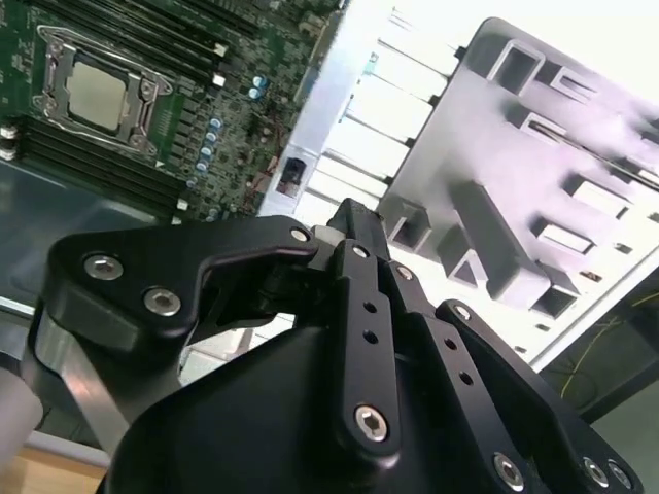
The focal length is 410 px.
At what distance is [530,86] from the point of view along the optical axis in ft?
1.049

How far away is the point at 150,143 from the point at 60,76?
7.9 cm

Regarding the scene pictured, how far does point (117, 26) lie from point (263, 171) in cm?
14.8

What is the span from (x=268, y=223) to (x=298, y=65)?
233mm

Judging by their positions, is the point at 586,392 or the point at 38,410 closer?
the point at 38,410

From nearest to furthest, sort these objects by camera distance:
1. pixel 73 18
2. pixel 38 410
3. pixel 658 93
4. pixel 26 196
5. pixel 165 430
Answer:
pixel 165 430, pixel 73 18, pixel 658 93, pixel 26 196, pixel 38 410

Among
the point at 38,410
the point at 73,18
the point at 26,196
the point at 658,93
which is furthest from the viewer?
the point at 38,410

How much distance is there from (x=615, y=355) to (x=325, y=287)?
1926mm

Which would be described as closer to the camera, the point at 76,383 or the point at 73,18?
the point at 76,383

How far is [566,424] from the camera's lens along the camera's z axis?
0.295 ft

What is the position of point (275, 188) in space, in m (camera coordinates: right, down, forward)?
(-0.026, -0.027, 0.199)

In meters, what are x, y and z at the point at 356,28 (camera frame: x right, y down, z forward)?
(0.011, -0.085, 0.159)

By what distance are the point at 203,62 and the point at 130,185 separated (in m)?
0.132

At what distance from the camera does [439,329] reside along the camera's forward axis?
0.100 m

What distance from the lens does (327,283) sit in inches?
4.51

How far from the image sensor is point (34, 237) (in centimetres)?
37.9

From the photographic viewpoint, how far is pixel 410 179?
14.48 inches

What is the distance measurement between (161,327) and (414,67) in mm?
313

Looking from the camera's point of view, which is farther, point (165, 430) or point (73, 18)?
point (73, 18)

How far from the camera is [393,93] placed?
33.4 centimetres

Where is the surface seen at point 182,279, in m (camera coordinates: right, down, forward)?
(-0.029, 0.007, 0.081)

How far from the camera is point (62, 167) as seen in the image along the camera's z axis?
35.7 cm

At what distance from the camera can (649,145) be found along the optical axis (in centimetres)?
34.0
